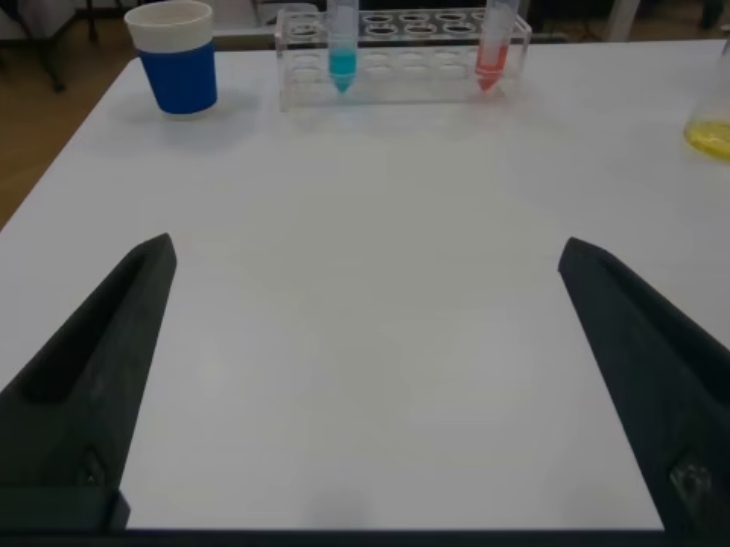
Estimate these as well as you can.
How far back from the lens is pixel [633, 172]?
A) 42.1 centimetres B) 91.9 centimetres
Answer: A)
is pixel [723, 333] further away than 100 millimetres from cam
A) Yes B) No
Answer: A)
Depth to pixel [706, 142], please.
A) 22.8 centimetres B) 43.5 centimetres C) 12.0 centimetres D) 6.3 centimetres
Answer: B)
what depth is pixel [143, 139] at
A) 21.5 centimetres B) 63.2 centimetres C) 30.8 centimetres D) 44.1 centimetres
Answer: D)
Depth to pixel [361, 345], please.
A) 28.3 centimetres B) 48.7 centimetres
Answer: A)
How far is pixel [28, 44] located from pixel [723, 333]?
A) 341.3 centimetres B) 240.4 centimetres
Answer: A)
